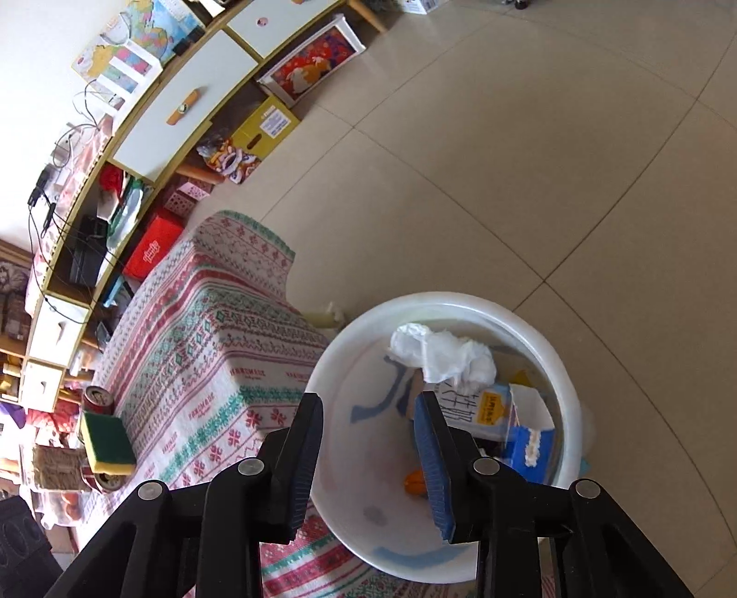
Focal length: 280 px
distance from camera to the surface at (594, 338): 38.8 cm
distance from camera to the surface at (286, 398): 27.3 cm
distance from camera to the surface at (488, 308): 16.8 cm
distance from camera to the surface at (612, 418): 34.0 cm
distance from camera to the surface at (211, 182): 93.8 cm
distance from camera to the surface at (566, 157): 47.6 cm
